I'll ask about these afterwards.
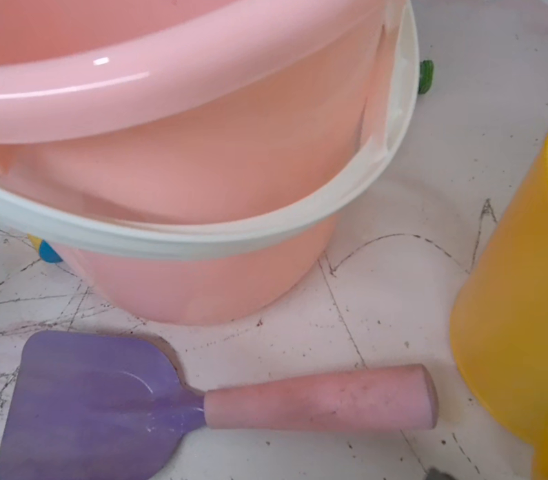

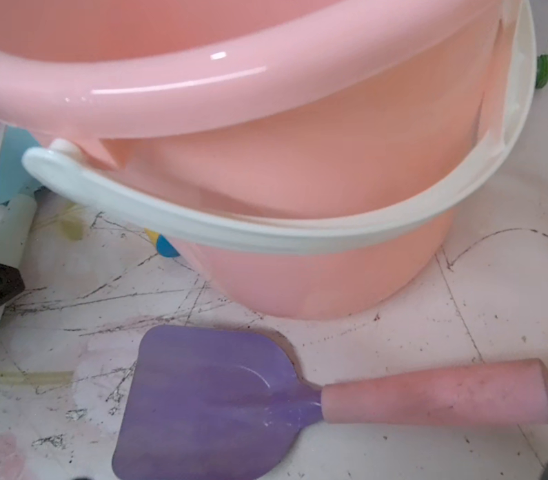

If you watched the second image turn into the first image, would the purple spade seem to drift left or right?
left

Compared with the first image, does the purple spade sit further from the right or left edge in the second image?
left

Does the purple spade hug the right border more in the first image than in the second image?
no

